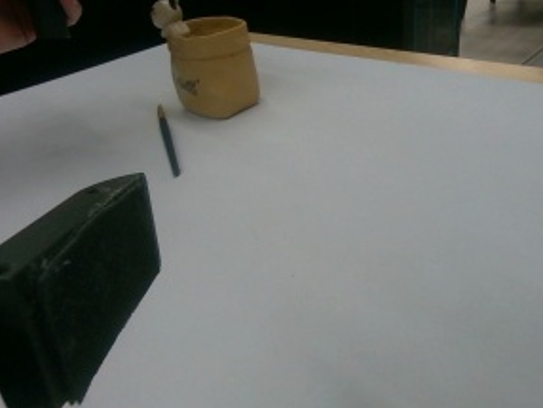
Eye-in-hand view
**Question:** What would you say the width of the tan sack-shaped pot is?
**Answer:** 3.0 in

**Question:** Camera-to-tan sack-shaped pot range?
**Answer:** 14.2 in

